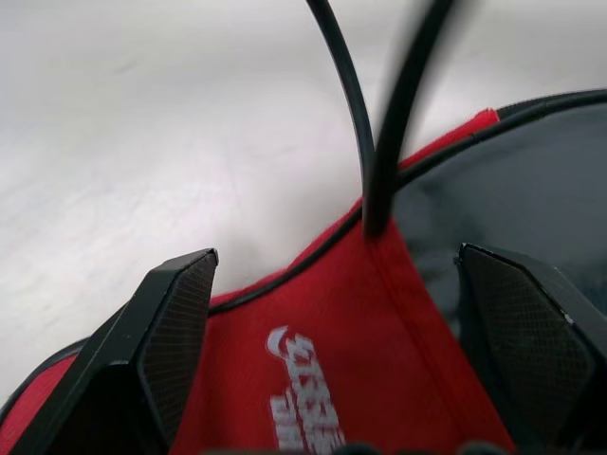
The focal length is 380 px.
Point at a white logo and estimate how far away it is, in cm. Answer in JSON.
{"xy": [304, 414], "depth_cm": 9.1}
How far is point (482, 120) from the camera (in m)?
0.12
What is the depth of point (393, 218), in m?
0.10
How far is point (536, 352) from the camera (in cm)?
7.1
